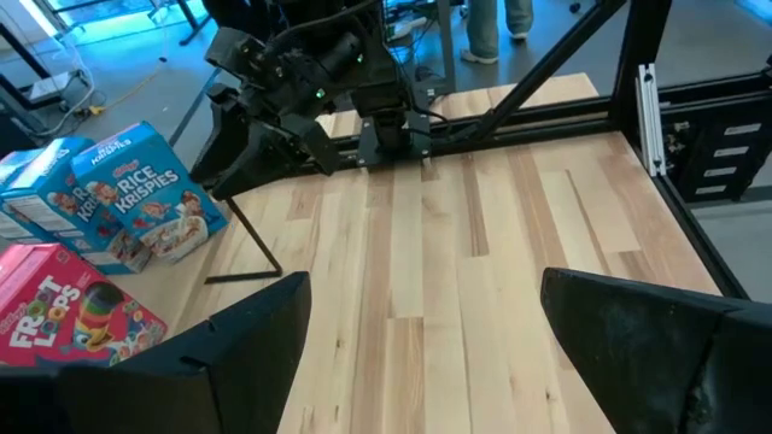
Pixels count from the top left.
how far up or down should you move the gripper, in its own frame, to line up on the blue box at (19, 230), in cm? down: 7
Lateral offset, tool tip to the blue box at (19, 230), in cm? left: 34
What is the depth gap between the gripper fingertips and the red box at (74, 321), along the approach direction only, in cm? 13
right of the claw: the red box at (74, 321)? No.
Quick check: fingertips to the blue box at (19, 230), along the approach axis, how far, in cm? 22
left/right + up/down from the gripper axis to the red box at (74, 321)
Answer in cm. left: 23 and down: 10
